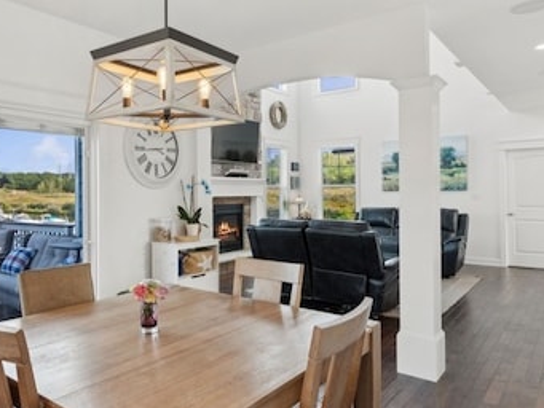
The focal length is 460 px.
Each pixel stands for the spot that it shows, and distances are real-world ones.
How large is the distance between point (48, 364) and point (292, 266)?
129 centimetres

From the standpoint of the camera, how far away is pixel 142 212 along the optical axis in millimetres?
4034

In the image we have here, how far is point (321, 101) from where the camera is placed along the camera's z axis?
940 cm

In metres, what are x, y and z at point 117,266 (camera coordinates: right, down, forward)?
(-1.34, 0.54, 3.79)

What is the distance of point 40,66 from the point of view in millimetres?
3152

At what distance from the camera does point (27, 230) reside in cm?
329

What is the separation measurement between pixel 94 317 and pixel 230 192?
561cm

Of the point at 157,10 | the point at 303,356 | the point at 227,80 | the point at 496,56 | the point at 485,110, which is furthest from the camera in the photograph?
the point at 485,110

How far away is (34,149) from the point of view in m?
3.25

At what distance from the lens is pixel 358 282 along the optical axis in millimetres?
4712

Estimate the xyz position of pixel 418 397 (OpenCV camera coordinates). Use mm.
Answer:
(917, 1244, 3164)

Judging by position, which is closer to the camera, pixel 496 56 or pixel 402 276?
pixel 402 276

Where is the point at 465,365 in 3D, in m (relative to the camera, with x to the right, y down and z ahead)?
(1.41, 1.21, 3.73)

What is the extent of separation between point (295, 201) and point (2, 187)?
6674 mm

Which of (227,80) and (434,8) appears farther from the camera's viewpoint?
(434,8)

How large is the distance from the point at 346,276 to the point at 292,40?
2367 millimetres

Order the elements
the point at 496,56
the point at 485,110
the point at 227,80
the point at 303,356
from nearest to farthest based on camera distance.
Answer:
the point at 303,356
the point at 227,80
the point at 496,56
the point at 485,110

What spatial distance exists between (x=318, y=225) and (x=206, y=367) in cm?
343

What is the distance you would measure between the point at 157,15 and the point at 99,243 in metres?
1.87

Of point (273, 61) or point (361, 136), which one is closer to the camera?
point (273, 61)

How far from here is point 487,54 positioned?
186 inches

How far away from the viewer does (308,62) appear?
12.8ft

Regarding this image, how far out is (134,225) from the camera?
13.0 feet
